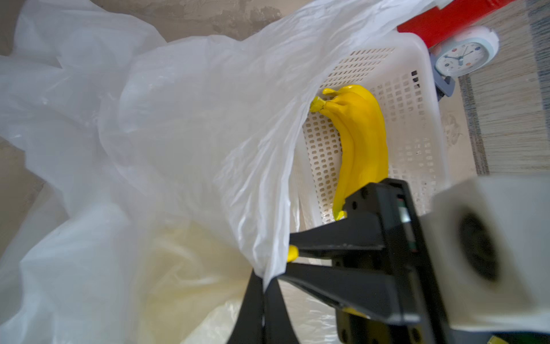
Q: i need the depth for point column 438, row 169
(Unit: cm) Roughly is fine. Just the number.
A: 32
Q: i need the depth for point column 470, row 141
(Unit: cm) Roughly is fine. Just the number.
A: 54
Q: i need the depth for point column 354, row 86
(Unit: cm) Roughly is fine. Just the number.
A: 35
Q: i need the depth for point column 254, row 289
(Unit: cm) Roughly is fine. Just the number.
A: 8
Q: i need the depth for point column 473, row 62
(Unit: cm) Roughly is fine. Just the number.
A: 43
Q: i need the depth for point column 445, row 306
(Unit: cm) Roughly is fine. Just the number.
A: 9
